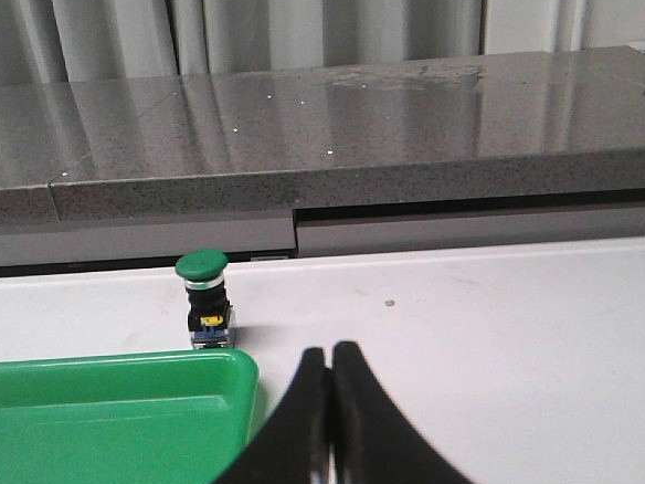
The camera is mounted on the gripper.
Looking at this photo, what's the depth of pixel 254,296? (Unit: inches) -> About 19.7 in
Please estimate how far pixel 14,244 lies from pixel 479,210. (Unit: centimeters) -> About 47.7 cm
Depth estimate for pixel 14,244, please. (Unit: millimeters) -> About 561 mm
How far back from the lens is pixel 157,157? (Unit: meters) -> About 0.576 m
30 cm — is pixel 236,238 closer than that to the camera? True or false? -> False
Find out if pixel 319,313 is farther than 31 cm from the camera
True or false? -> True
